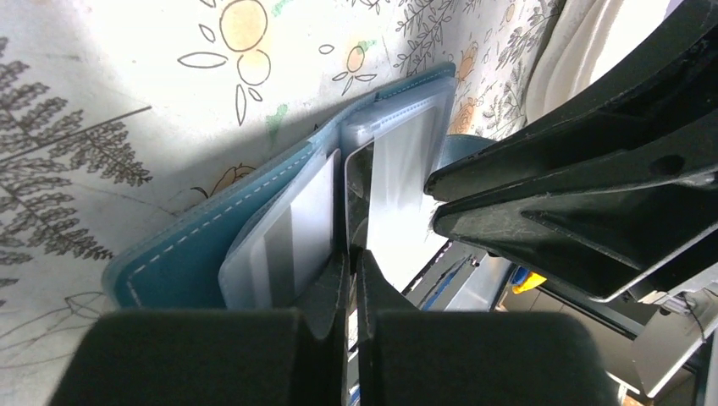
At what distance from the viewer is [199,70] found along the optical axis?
3.09 inches

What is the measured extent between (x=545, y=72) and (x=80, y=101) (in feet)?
0.969

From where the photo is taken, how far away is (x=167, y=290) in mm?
73

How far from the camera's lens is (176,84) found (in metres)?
0.076

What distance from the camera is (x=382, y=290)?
96 mm

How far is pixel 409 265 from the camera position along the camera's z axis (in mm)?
236

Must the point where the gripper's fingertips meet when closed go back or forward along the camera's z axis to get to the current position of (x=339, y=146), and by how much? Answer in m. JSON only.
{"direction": "back", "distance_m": 0.032}

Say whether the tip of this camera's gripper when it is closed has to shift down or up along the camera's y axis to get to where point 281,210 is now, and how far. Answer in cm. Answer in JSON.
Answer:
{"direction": "up", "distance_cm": 1.8}

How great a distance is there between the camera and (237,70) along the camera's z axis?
86 millimetres

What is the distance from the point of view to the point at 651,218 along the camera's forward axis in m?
0.133

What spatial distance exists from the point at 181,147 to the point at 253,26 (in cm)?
3.3

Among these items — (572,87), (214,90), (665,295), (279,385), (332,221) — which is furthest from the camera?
(572,87)

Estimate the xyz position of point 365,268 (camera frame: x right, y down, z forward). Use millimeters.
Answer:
(1, 20, 117)

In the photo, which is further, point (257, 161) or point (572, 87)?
point (572, 87)

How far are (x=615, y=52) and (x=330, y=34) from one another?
261 mm

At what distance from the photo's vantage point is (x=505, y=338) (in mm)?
32

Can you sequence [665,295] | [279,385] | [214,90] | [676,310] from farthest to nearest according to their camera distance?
[676,310] → [665,295] → [214,90] → [279,385]

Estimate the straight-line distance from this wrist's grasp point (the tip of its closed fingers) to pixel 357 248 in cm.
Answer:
0.8

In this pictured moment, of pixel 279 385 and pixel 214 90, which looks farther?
pixel 214 90

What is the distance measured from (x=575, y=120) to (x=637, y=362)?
3.869ft

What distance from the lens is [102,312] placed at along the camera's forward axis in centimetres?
8.5

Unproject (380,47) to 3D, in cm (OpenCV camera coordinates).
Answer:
(0.7, -5.4, 12.4)

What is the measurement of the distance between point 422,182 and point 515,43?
12.0cm

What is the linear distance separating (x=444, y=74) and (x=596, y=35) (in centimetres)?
16.1

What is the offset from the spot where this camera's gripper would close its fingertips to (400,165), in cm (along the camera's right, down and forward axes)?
(1.9, -3.6, 0.0)

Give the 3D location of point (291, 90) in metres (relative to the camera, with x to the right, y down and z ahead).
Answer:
(-0.019, -0.033, 0.101)

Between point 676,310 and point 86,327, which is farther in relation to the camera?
point 676,310
